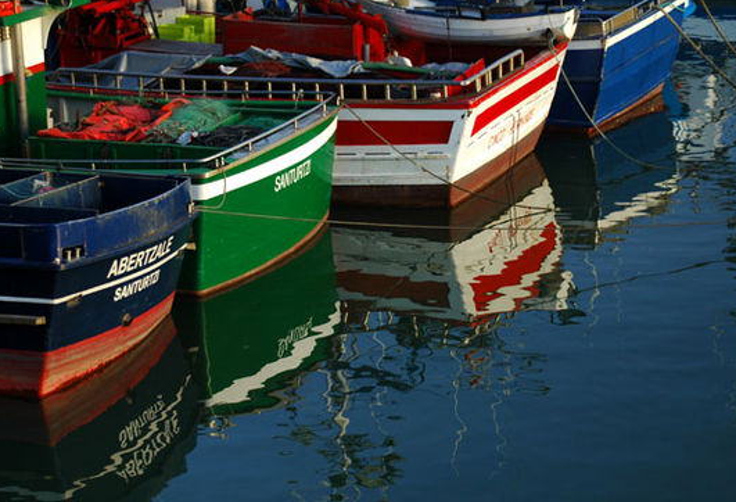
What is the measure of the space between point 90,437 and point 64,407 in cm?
70

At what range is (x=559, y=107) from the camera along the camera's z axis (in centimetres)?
2503

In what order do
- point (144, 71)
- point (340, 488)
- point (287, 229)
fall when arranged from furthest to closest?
1. point (144, 71)
2. point (287, 229)
3. point (340, 488)

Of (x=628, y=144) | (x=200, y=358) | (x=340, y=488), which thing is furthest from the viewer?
(x=628, y=144)

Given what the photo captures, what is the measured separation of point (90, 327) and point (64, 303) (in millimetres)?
682

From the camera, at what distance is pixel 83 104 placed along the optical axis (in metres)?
18.3

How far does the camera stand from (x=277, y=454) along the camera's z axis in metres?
11.8

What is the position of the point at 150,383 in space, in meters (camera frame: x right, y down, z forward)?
(-2.26, 1.38, 13.55)

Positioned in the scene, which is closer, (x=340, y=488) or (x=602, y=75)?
(x=340, y=488)

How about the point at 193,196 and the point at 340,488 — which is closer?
the point at 340,488

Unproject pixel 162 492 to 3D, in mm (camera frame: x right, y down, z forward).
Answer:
(-1754, 2068, 11128)

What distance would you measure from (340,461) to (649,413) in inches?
121

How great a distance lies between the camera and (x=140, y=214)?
13090 mm

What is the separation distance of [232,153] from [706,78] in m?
18.4

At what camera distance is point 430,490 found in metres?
11.0

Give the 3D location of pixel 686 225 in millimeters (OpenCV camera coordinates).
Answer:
(4615, -371, 18902)

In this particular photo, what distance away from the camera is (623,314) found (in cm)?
1534

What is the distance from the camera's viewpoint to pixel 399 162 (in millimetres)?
19301

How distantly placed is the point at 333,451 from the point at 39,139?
639 centimetres

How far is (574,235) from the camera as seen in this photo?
18.9 meters

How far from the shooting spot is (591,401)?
12781mm

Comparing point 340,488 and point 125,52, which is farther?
point 125,52

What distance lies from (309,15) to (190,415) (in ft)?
35.8
